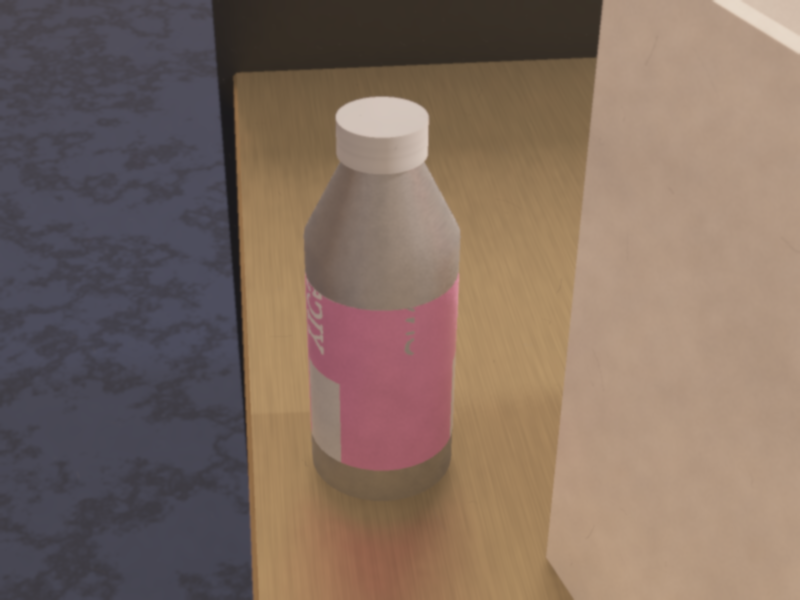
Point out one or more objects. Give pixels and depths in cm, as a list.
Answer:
- bottle [381,308]: 41.9 cm

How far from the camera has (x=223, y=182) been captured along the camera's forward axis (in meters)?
2.00

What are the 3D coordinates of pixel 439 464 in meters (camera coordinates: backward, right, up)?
(-0.471, 0.015, -0.061)

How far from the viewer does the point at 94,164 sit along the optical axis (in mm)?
2044

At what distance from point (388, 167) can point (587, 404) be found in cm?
9.7

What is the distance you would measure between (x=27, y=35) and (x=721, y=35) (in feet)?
7.85

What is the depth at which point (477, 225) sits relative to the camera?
0.63 meters

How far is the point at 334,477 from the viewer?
46.9cm

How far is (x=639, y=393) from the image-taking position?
0.35 metres

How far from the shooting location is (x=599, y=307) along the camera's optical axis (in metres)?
0.37

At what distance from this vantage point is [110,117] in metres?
2.19

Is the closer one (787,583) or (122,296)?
(787,583)

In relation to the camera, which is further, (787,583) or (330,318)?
(330,318)

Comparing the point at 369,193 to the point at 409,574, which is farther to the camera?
the point at 409,574

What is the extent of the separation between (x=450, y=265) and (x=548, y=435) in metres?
0.11

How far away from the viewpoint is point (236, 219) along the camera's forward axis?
0.84 metres

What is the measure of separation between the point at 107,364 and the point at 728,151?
1387mm

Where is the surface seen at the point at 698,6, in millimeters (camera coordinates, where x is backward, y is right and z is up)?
(-290, 69, 67)
